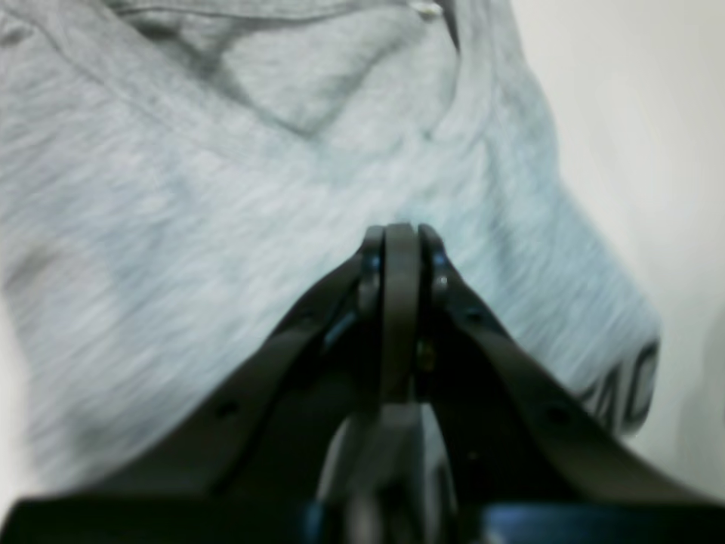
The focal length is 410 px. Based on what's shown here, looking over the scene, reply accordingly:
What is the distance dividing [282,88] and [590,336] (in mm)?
191

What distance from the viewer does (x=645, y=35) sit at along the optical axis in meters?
0.253

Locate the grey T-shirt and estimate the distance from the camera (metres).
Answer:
[212,189], 0.179 metres

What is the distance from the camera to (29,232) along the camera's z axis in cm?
16.0

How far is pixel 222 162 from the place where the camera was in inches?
7.10

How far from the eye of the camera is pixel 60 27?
0.177m

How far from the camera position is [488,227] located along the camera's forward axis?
0.649 feet

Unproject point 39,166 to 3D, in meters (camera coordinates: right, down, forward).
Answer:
(-0.121, -0.040, 0.167)

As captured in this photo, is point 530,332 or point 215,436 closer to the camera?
point 215,436

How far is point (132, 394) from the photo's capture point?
0.155 m

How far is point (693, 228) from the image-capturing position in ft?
0.749

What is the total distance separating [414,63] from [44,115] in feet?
0.530

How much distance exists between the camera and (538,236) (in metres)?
0.203

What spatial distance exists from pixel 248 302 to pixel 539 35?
0.725 ft

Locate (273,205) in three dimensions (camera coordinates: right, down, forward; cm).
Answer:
(-3.8, -2.8, 18.2)

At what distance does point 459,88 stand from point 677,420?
207 millimetres

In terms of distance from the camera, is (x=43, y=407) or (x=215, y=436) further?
(x=43, y=407)
